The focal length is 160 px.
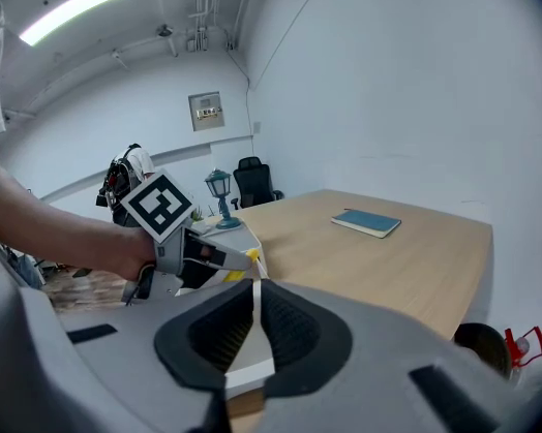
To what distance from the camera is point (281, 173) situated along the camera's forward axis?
186.9 cm

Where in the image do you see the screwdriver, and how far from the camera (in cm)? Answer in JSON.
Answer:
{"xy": [236, 275], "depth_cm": 23.2}

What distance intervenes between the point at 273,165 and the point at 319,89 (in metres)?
1.205

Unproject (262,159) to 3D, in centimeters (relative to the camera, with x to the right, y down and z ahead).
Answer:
(-12.5, -86.0, 225.7)

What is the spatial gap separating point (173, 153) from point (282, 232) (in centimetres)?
223.5

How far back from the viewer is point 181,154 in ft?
6.509

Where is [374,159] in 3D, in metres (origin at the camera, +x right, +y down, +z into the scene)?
(0.557, -0.290, 0.725)

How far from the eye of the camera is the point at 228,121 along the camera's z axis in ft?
6.711

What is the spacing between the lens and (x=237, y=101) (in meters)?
1.993

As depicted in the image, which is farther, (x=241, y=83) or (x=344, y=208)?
(x=241, y=83)

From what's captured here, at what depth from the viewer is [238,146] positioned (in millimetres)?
2212

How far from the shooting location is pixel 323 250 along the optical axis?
17.28 inches

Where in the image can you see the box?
(248,361)

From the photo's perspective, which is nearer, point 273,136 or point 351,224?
point 351,224

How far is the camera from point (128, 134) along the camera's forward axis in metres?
1.595

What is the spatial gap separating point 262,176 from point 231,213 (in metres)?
1.420

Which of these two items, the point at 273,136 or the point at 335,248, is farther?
the point at 273,136

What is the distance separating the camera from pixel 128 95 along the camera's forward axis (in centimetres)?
139.8

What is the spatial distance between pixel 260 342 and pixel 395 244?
424mm
